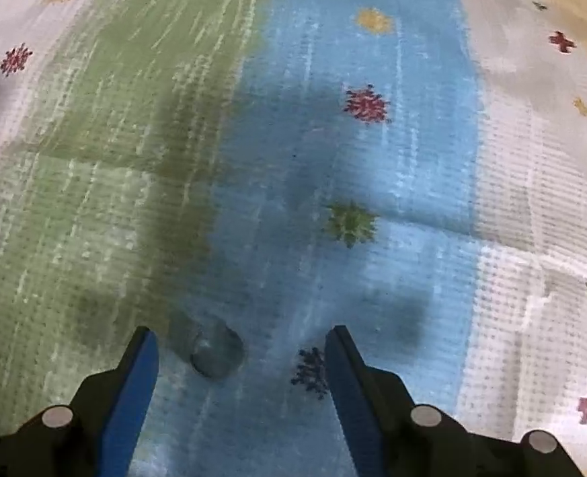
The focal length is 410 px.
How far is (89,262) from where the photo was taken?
0.150 metres

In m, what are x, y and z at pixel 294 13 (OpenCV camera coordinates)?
(0.003, -0.123, 0.202)

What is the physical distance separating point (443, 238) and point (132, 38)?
0.182m

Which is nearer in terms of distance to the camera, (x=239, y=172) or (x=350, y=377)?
(x=350, y=377)

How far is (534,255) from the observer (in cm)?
17.2

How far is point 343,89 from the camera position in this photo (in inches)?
7.35

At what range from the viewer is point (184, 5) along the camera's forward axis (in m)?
0.198

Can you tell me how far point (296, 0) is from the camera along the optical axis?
0.206m

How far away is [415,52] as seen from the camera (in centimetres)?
20.1

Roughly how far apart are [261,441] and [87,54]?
0.201 meters

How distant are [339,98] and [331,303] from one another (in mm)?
94

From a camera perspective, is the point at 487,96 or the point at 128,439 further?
the point at 487,96

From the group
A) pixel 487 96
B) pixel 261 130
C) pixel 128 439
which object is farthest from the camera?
pixel 487 96

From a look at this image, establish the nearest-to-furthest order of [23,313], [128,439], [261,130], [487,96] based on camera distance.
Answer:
[128,439]
[23,313]
[261,130]
[487,96]

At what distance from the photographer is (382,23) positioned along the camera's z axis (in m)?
0.206

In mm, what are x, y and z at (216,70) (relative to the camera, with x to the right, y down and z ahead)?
(-35, -80, 184)

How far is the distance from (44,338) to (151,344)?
0.205 ft

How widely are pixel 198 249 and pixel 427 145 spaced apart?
0.371ft

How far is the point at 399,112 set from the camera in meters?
0.186

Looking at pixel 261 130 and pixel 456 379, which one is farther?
pixel 261 130

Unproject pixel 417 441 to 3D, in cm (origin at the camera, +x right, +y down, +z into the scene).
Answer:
(2.6, 4.1, 7.5)

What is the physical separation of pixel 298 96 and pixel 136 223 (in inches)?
3.62

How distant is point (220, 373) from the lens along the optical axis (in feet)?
0.469
